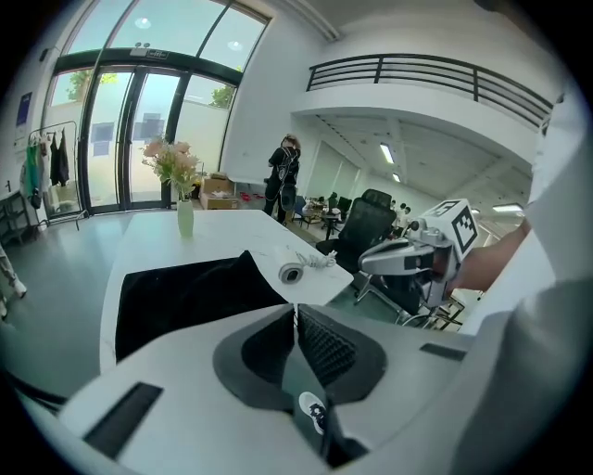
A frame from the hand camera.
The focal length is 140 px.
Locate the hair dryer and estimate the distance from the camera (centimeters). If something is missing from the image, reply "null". <294, 272>, 36.4 centimeters
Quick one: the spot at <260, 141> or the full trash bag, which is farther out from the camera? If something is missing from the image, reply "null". null
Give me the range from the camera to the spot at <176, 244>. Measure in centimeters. 37.2 centimeters.
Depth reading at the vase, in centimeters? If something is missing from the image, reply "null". 39.7 centimeters.
